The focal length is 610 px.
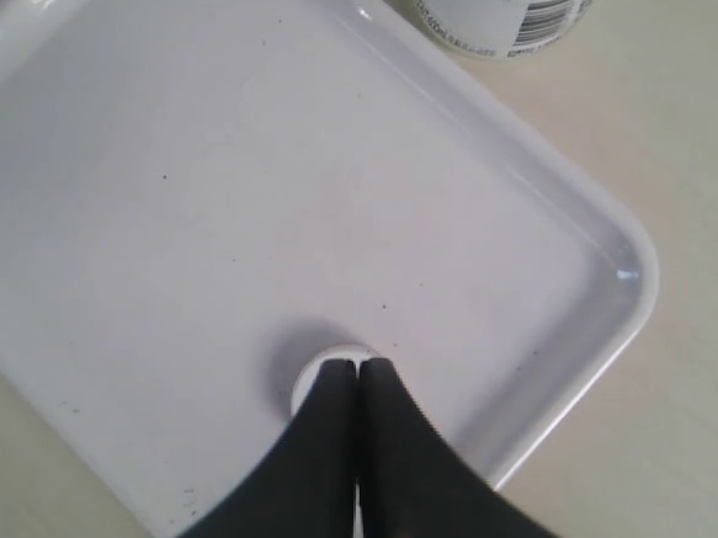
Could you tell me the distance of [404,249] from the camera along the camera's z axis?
231 mm

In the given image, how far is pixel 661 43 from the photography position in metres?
0.236

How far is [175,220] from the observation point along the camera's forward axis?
9.22 inches

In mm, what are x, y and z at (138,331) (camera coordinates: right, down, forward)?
(-84, 24, 232)

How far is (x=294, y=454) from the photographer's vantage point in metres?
0.083

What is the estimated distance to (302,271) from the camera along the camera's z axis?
23.1 centimetres

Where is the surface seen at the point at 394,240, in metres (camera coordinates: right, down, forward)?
(0.014, -0.011, 0.231)

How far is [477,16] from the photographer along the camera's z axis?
20.8 cm

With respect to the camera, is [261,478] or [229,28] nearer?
[261,478]

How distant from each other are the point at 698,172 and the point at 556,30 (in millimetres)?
77

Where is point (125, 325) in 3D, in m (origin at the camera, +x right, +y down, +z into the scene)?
(-0.089, 0.021, 0.232)

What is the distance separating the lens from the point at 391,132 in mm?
234

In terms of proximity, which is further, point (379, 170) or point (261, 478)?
point (379, 170)

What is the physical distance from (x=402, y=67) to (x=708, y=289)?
14.1cm

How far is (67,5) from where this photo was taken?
0.240 m

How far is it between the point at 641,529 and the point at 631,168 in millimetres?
130

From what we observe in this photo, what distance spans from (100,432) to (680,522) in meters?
0.211

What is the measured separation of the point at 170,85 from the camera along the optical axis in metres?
0.238

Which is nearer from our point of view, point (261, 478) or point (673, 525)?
point (261, 478)

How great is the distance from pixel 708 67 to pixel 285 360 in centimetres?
19.8

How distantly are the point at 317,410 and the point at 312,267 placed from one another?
138 millimetres
